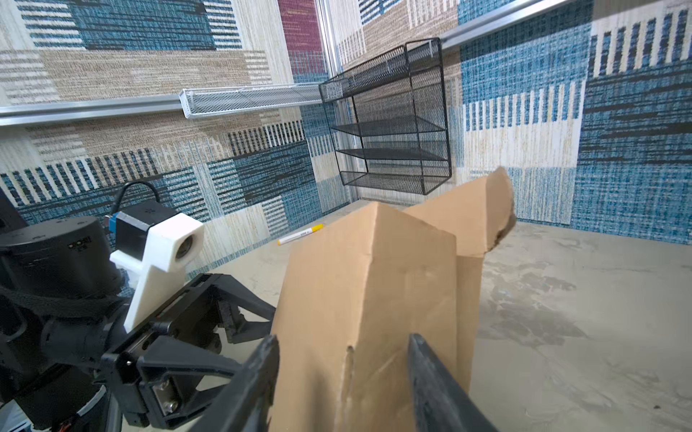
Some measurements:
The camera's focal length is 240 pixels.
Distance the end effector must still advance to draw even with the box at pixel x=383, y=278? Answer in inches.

0.6 in

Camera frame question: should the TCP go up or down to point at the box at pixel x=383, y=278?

up

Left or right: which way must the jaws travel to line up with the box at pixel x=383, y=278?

right

